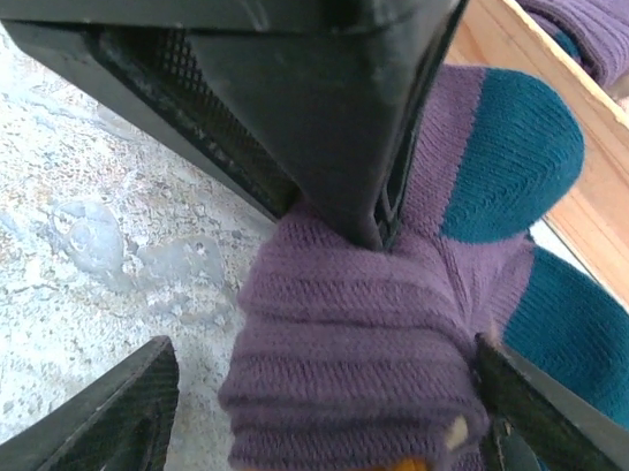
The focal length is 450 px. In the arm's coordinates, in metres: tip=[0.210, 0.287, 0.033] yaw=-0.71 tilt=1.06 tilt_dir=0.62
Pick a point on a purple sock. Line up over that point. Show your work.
Purple sock: pixel (350, 375)
Going straight down, the gripper lands at: (322, 359)
Offset right in the image ≈ -0.002 m
Offset up in the image ≈ -0.006 m
Image right, in the arm's axes = (cos(yaw), sin(yaw)) = (cos(-0.71), sin(-0.71)) = (0.758, -0.652)
Image up, in the arm's axes = (-sin(yaw), cos(yaw)) = (0.652, 0.758)
Move = offset right × image right + offset up × image up = -0.002 × (0.758, -0.652) + (-0.006) × (0.652, 0.758) = (-0.005, -0.003) m
New position = tip + move = (0.210, 0.287) + (-0.005, -0.003) = (0.205, 0.284) m
Length of the move = √((-0.005)² + (-0.003)²) = 0.006 m
Lined up before the move (within 0.02 m)? 0.006 < 0.02, so yes
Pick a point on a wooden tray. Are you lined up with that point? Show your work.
Wooden tray: pixel (616, 218)
Going straight down, the gripper lands at: (322, 359)
Offset right in the image ≈ 0.121 m
Offset up in the image ≈ 0.060 m
Image right, in the arm's axes = (cos(yaw), sin(yaw)) = (cos(-0.71), sin(-0.71)) = (0.758, -0.652)
Image up, in the arm's axes = (-sin(yaw), cos(yaw)) = (0.652, 0.758)
Move = offset right × image right + offset up × image up = 0.121 × (0.758, -0.652) + 0.060 × (0.652, 0.758) = (0.131, -0.033) m
New position = tip + move = (0.210, 0.287) + (0.131, -0.033) = (0.341, 0.254) m
Length of the move = √(0.131² + (-0.033)²) = 0.135 m
Lined up (within 0.02 m)? 0.135 ≥ 0.02, so no
